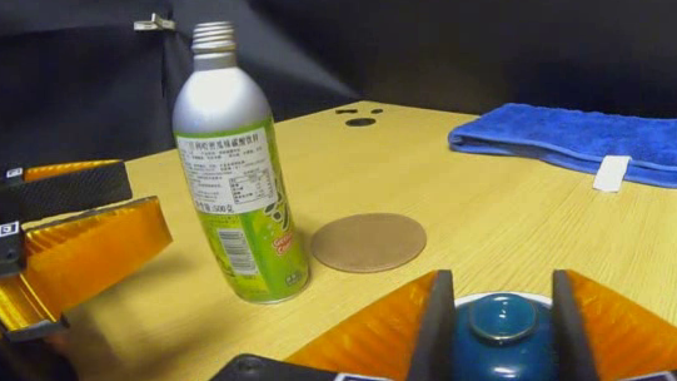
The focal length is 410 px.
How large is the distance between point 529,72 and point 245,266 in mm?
536

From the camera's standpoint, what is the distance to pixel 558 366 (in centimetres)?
10.3

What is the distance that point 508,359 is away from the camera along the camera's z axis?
0.376 ft

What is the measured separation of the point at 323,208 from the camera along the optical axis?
424 mm

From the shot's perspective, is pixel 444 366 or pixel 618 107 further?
pixel 618 107

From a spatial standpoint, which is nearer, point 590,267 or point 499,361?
point 499,361

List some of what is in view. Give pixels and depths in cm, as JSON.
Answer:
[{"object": "teacup", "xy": [502, 357], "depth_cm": 11.6}, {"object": "round coaster", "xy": [368, 242], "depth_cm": 33.6}, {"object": "bottle", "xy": [237, 169], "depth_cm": 22.1}, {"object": "folded blue towel", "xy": [587, 140], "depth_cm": 45.2}]

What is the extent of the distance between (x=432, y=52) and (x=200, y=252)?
1.789 ft

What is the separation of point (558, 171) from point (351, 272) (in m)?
0.30

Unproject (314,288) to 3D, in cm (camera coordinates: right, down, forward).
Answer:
(-2.2, 7.9, 28.5)

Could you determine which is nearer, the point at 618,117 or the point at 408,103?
the point at 618,117

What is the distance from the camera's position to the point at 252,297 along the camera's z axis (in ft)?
0.87

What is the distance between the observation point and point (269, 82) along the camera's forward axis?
37.57 inches

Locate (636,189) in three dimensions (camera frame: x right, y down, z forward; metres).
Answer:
(0.308, 0.014, 0.340)

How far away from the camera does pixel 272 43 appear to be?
0.92 m

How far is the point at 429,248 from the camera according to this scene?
0.32 m

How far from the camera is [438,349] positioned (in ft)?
0.36

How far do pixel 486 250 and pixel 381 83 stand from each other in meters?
0.58
